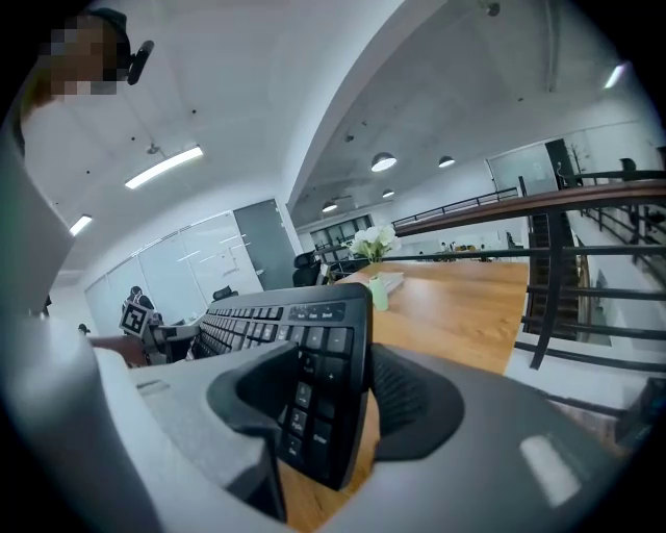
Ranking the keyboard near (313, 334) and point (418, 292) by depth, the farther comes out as point (418, 292).
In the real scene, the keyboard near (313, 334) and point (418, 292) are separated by 58.5cm, point to point.
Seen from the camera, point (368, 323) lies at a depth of 10.3cm.
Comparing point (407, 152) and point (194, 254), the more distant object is point (407, 152).
